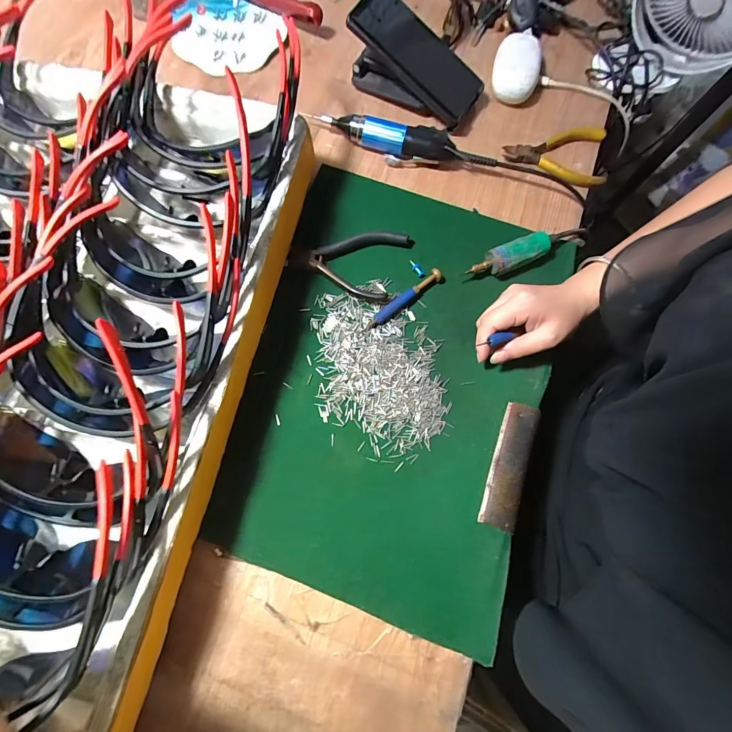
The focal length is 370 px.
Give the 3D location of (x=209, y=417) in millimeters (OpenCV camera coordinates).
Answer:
(-128, 42, 302)

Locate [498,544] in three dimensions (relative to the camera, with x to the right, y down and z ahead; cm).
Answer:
(11.9, 16.0, 33.2)

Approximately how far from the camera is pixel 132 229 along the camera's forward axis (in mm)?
377

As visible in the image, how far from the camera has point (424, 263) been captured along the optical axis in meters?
0.41

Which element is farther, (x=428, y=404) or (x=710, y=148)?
(x=710, y=148)

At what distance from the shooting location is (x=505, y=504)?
1.117 feet

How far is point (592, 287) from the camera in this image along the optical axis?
1.144 feet

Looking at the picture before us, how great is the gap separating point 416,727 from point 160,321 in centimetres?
42.3

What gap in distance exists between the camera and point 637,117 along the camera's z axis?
20.10 inches

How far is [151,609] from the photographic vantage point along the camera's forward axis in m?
0.27

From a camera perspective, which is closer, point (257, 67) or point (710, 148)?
point (257, 67)

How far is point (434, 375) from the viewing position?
1.230 ft

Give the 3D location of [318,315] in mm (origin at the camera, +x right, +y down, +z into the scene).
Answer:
(-51, -53, 391)

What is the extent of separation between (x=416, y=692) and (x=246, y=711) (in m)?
0.14

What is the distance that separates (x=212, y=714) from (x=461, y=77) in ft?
2.32

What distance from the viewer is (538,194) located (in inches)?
17.46

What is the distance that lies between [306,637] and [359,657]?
0.156 feet

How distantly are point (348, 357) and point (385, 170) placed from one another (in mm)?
246

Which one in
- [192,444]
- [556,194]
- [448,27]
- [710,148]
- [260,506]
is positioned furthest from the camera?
[710,148]

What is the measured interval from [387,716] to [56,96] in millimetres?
695

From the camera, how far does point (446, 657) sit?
0.31m

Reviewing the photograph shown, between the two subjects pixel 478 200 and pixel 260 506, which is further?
pixel 478 200

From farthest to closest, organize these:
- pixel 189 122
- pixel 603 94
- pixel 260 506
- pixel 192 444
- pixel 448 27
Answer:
pixel 448 27
pixel 603 94
pixel 189 122
pixel 260 506
pixel 192 444
